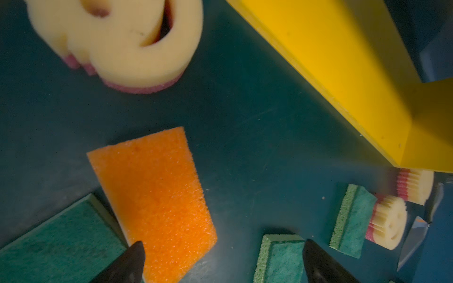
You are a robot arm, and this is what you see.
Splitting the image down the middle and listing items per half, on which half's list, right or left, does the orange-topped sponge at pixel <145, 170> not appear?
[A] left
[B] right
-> B
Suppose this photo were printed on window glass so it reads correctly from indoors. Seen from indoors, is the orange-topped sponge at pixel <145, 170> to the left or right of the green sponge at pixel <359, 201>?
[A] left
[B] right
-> A
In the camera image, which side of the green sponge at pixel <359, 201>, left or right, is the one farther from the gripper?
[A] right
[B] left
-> A
